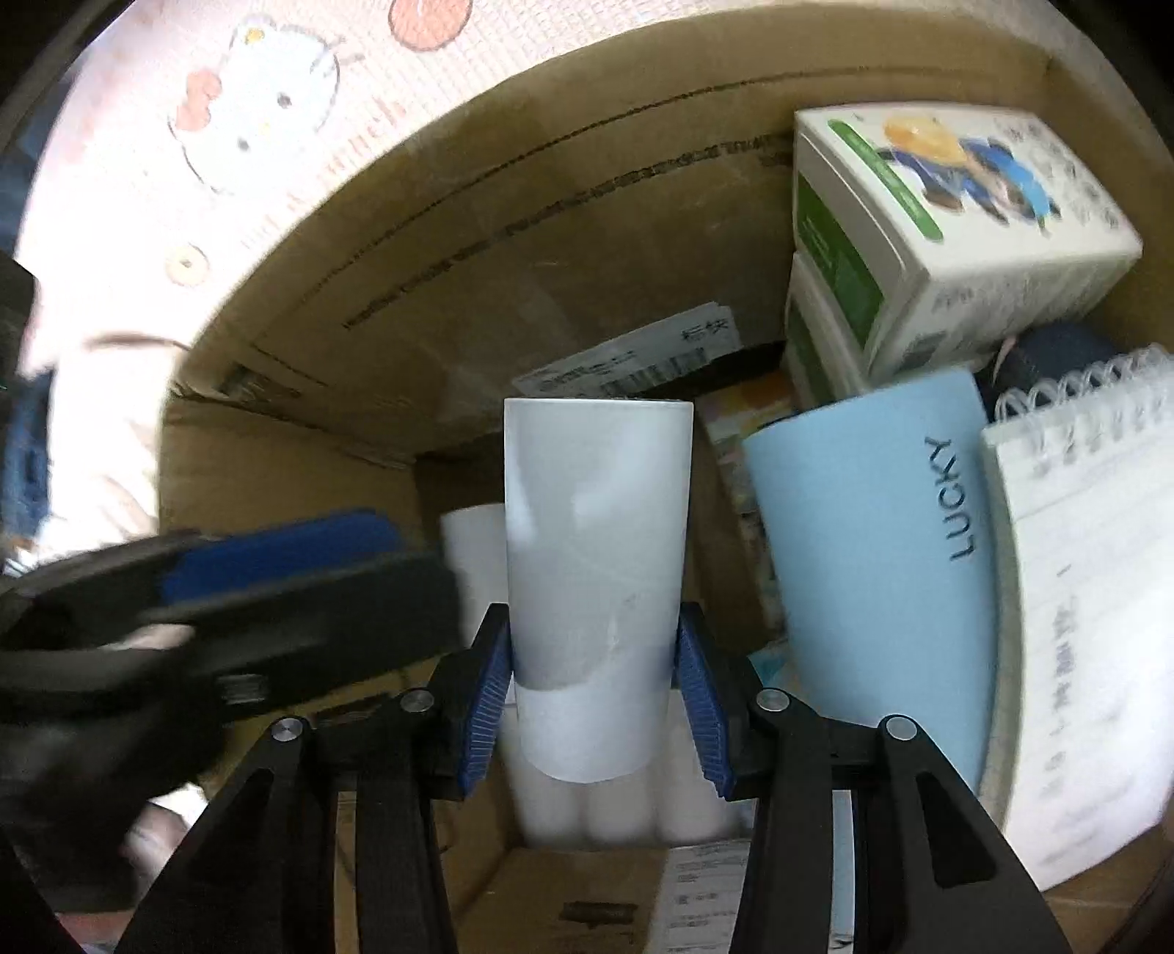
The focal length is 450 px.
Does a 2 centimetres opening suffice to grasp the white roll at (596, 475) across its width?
No.
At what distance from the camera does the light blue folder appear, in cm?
From where the picture was taken, the light blue folder is about 8.6 centimetres away.
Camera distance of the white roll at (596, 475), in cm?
From the lens, the white roll at (596, 475) is about 9.1 centimetres away.
